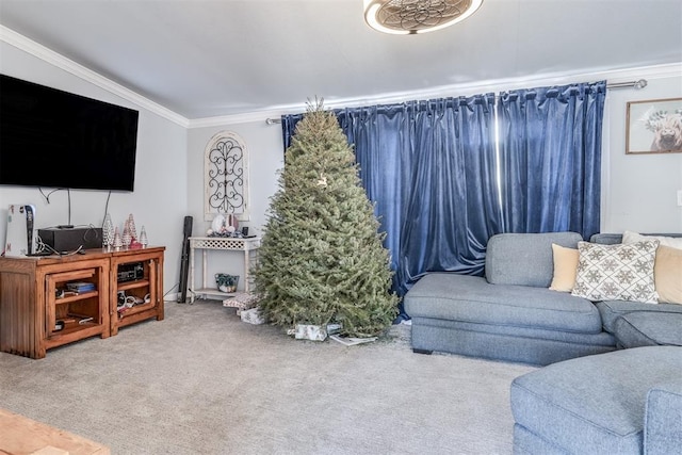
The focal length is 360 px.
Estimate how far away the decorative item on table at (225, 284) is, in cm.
410.5
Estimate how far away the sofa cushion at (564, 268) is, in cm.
265.0
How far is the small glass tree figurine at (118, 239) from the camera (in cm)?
319.6
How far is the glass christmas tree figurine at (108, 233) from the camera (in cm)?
320.3
